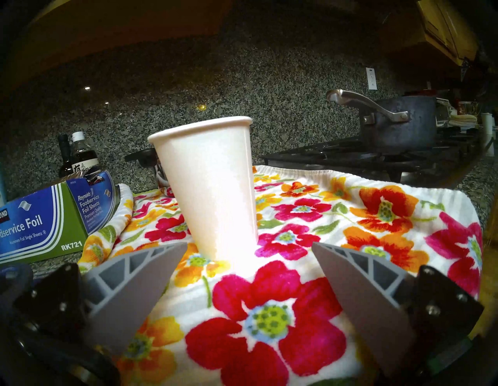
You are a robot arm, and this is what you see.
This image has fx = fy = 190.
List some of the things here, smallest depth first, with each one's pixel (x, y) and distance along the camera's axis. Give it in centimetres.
- floral towel: [277, 320]; 9.2 cm
- white paper cup: [207, 165]; 12.4 cm
- dark metal saucepan: [397, 125]; 27.8 cm
- bottle with white cap: [84, 157]; 40.4 cm
- dark glass bottle: [66, 169]; 41.9 cm
- white wall outlet: [371, 80]; 84.2 cm

